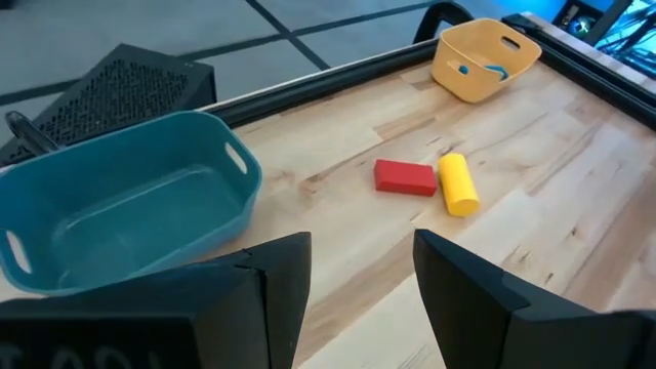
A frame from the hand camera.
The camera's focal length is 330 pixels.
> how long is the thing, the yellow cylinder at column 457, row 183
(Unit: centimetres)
6.8 centimetres
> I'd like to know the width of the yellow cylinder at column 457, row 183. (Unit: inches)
1.2 inches
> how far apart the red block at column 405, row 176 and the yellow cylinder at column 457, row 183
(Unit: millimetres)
51 millimetres
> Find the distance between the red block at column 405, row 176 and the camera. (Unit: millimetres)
335 millimetres
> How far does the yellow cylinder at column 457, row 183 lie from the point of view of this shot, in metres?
0.326 metres
